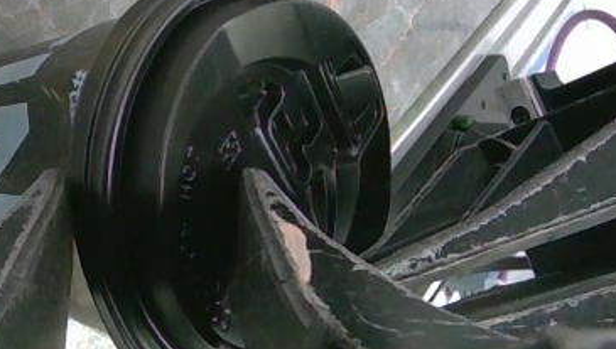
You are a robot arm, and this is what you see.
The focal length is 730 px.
For this image, determine the depth of the point at 404,317. Tell me briefly. -> Roughly 8.2 cm from the viewpoint.
Let me know the depth of the point at 166,120. Tell me briefly. -> It's 12.6 cm away.
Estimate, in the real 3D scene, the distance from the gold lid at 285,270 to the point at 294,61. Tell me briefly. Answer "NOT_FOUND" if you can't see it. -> NOT_FOUND
